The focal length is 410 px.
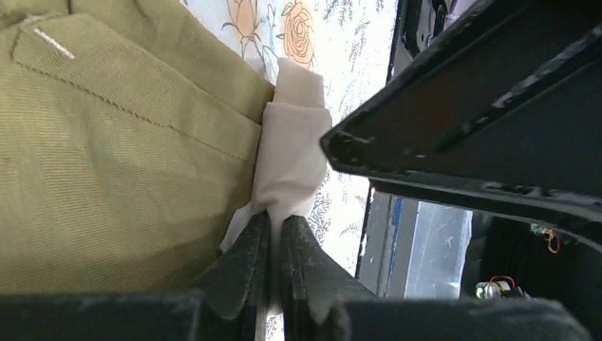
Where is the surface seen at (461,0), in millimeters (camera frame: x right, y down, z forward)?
(152, -161, 392)

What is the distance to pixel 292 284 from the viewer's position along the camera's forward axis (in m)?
0.082

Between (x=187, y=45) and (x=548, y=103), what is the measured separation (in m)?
0.091

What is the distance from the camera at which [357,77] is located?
0.231 metres

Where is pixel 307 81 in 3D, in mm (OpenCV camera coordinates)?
(2, -33, 150)

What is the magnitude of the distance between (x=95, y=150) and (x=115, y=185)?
10mm

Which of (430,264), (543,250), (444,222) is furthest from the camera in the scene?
(543,250)

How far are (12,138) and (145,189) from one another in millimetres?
34

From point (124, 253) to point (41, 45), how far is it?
5.1 cm

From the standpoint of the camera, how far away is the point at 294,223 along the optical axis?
127 millimetres

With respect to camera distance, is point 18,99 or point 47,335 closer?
point 47,335

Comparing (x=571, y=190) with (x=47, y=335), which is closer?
(x=47, y=335)

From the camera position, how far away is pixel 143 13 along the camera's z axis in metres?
0.093

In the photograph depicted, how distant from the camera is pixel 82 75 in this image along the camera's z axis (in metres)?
0.082

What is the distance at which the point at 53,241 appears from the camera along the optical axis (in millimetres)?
83

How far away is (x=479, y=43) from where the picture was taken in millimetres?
107

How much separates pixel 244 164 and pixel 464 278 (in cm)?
79.5

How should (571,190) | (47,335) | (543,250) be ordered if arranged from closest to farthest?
(47,335) < (571,190) < (543,250)

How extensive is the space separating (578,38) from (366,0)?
0.150 m

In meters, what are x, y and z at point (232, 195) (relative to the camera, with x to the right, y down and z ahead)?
(-0.023, 0.008, 0.135)

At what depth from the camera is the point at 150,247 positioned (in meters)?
0.106

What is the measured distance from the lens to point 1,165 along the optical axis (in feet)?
0.239

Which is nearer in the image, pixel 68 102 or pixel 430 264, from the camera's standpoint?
pixel 68 102
